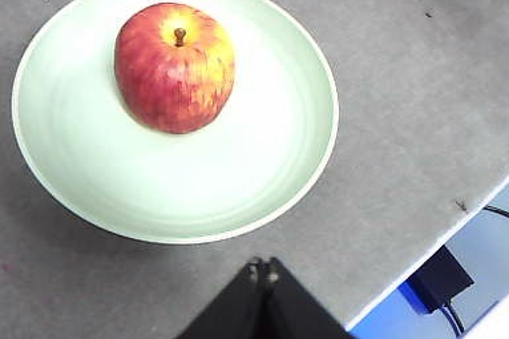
Q: How wide does the apple measure? Use a full sentence.
A: The estimated width of the apple is 0.071 meters.
